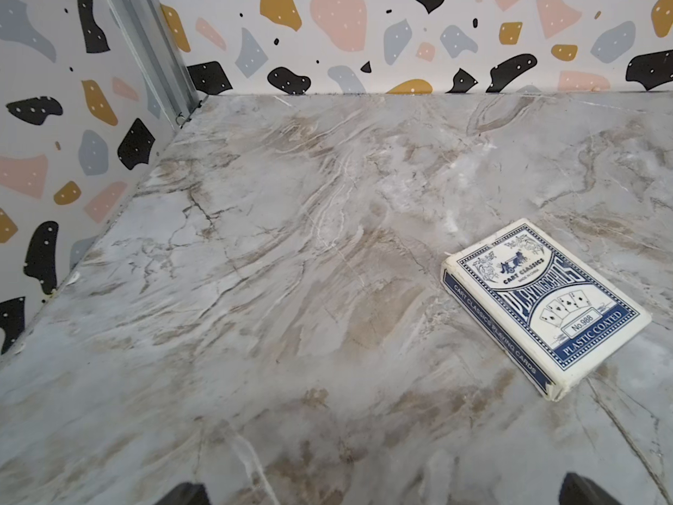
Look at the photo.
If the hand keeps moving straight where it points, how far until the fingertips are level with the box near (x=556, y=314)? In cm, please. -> The box: 10.2 cm.
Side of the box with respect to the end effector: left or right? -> The answer is right.
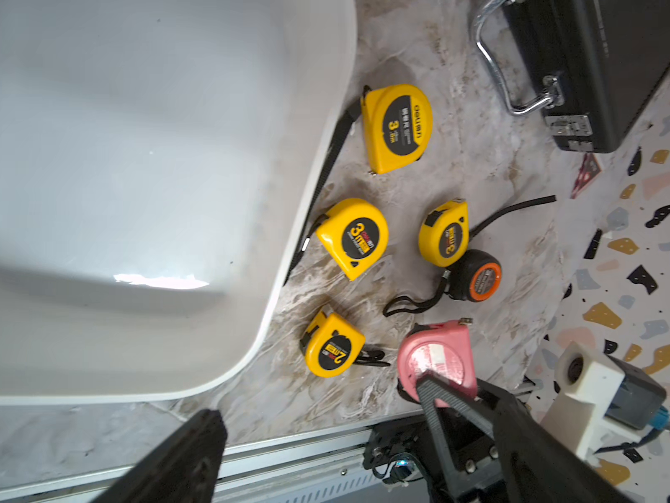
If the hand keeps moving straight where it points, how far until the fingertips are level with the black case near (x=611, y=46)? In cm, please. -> The black case near (x=611, y=46): 22.1 cm.
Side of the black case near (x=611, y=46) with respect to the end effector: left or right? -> The answer is right.
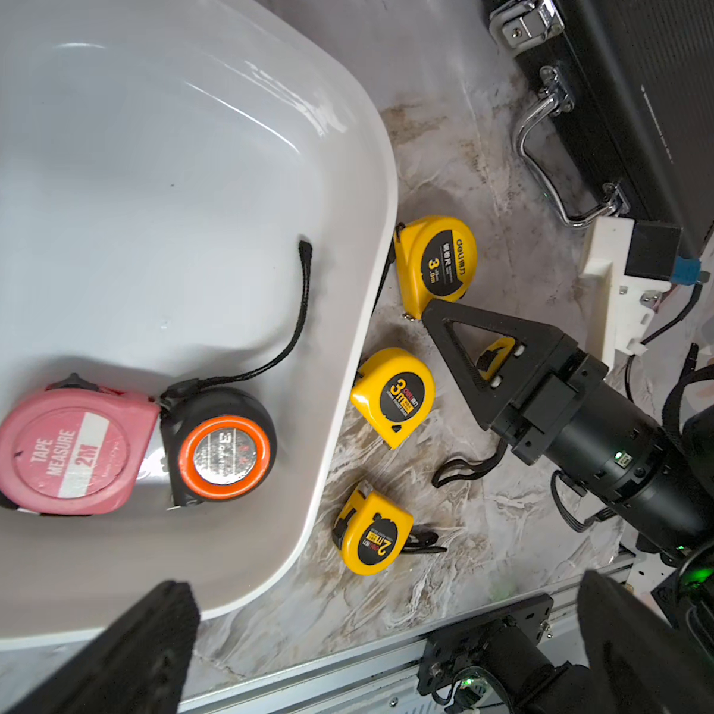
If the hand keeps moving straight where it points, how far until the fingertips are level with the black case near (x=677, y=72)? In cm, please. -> The black case near (x=677, y=72): 25.8 cm.
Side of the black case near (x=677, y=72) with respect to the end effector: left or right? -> The answer is right.
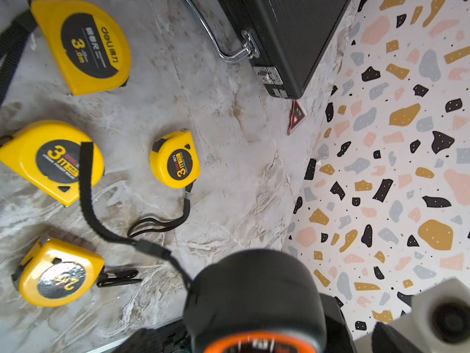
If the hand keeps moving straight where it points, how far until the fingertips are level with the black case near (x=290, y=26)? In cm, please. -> The black case: 27.5 cm.
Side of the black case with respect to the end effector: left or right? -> The answer is right.
